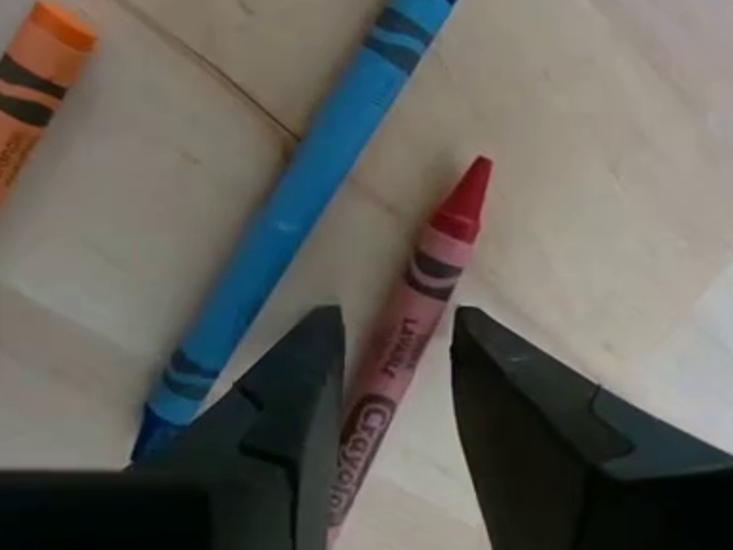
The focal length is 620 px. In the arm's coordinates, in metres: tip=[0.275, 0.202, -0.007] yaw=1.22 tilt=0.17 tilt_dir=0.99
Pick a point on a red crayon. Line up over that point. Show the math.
Red crayon: at (412, 316)
Where the gripper would land: (409, 341)
Offset right in the image ≈ -0.001 m
Offset up in the image ≈ 0.007 m
Image right, in the arm's axes = (cos(yaw), sin(yaw)) = (cos(1.22), sin(1.22)) = (0.344, 0.939)
Image up, in the arm's axes = (-sin(yaw), cos(yaw)) = (-0.939, 0.344)
Move = offset right × image right + offset up × image up = -0.001 × (0.344, 0.939) + 0.007 × (-0.939, 0.344) = (-0.007, 0.001) m
New position = tip + move = (0.275, 0.202) + (-0.007, 0.001) = (0.268, 0.203) m
Distance to move = √((-0.007)² + 0.001²) = 0.007 m
Already lined up (within 0.02 m)? 0.007 < 0.02, so yes
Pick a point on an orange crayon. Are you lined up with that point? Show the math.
Orange crayon: at (39, 69)
Where the gripper would land: (409, 341)
Offset right in the image ≈ -0.051 m
Offset up in the image ≈ 0.049 m
Image right, in the arm's axes = (cos(yaw), sin(yaw)) = (cos(1.22), sin(1.22)) = (0.344, 0.939)
Image up, in the arm's axes = (-sin(yaw), cos(yaw)) = (-0.939, 0.344)
Move = offset right × image right + offset up × image up = -0.051 × (0.344, 0.939) + 0.049 × (-0.939, 0.344) = (-0.064, -0.031) m
New position = tip + move = (0.275, 0.202) + (-0.064, -0.031) = (0.211, 0.171) m
Distance to move = √((-0.064)² + (-0.031)²) = 0.071 m
Lined up (within 0.02 m)? 0.071 ≥ 0.02, so no
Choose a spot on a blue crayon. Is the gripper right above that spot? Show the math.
Blue crayon: at (412, 19)
Where the gripper would land: (409, 341)
Offset right in the image ≈ -0.002 m
Offset up in the image ≈ 0.054 m
Image right, in the arm's axes = (cos(yaw), sin(yaw)) = (cos(1.22), sin(1.22)) = (0.344, 0.939)
Image up, in the arm's axes = (-sin(yaw), cos(yaw)) = (-0.939, 0.344)
Move = offset right × image right + offset up × image up = -0.002 × (0.344, 0.939) + 0.054 × (-0.939, 0.344) = (-0.051, 0.017) m
New position = tip + move = (0.275, 0.202) + (-0.051, 0.017) = (0.224, 0.219) m
Distance to move = √((-0.051)² + 0.017²) = 0.054 m
Lined up (within 0.02 m)? 0.054 ≥ 0.02, so no
